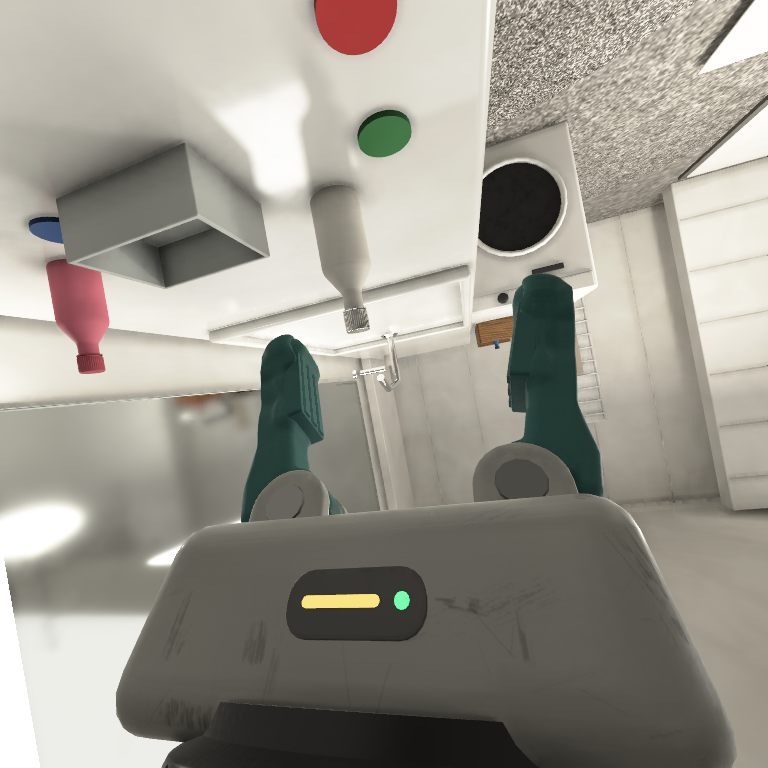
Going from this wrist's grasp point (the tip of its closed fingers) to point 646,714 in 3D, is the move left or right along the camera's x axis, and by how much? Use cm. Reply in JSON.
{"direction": "right", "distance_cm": 1.6}

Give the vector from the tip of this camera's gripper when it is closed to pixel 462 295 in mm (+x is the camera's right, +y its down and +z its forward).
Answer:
(230, -249, 891)

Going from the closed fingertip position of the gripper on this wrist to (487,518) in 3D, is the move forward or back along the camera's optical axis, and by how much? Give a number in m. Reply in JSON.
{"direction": "back", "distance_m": 0.076}

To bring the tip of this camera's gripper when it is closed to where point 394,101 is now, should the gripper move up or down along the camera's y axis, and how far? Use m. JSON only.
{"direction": "up", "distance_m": 0.243}

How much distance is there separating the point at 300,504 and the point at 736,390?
3.614m

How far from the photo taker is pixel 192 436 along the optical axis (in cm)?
101.8

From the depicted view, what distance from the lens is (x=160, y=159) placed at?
1.046 feet

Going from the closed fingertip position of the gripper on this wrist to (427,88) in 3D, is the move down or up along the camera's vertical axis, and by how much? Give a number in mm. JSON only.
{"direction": "up", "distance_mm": 249}

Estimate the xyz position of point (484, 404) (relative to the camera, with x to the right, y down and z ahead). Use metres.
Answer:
(1.005, 0.205, 3.341)

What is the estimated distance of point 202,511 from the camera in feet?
3.294

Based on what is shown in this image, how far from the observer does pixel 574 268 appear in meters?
1.660

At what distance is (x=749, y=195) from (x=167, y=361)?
3.861 meters

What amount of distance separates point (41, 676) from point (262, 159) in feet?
3.102

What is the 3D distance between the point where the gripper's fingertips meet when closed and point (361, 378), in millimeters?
2689

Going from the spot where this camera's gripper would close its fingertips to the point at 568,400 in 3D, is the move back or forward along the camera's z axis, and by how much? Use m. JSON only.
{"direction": "back", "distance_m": 0.048}

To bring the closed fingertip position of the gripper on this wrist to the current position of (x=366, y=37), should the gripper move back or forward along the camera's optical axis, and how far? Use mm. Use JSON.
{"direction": "forward", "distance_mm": 123}

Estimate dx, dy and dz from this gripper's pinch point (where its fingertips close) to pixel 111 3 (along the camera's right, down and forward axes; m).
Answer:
(-0.173, -0.212, 0.082)

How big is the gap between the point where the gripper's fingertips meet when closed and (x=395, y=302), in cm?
98.1

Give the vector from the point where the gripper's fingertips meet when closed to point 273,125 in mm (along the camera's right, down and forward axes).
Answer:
(-111, -222, 191)

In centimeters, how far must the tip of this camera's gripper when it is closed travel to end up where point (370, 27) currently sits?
26.2
